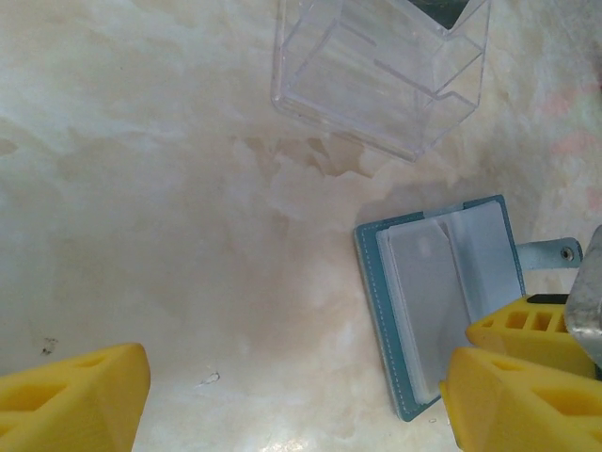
Measured from the fingertips, the card holder seen at (442, 301) is 14.6 centimeters away.
